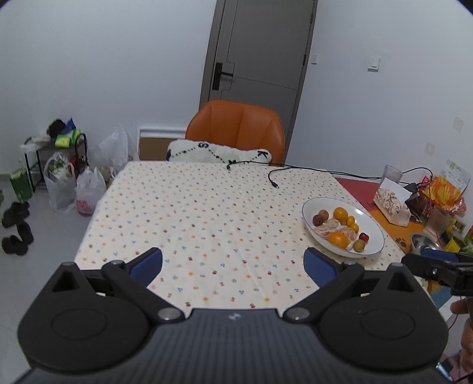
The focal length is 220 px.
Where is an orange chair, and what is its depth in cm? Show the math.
Location: (236, 130)
Endpoints: (195, 114), (285, 140)
Span in pixels = sqrt((285 - 195)^2 + (140 - 114)^2) = 94 px
Real span: about 44.5 cm
Depth = focal length * real span / span in pixels = 220 * 44.5 / 94 = 104.1 cm
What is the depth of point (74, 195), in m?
1.41
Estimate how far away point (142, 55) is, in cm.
135.6
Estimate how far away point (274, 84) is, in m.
1.71
